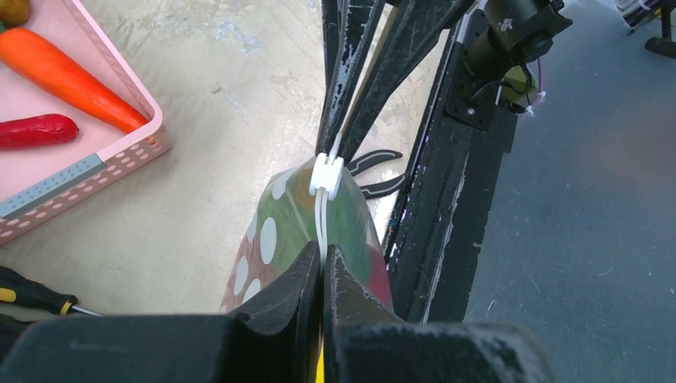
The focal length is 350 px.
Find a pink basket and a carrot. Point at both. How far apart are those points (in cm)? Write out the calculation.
Pink basket: pixel (53, 175), depth: about 27.7 cm
Carrot: pixel (31, 56), depth: about 33.6 cm
Difference across the image: about 14.0 cm
Depth difference = 33.6 - 27.7 = 5.9 cm
Total distance = sqrt(difference across the image^2 + depth difference^2) = sqrt(14.0^2 + 5.9^2) = 15.2 cm
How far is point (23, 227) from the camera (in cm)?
31.8
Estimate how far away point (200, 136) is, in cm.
39.8
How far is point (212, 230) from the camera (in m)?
0.377
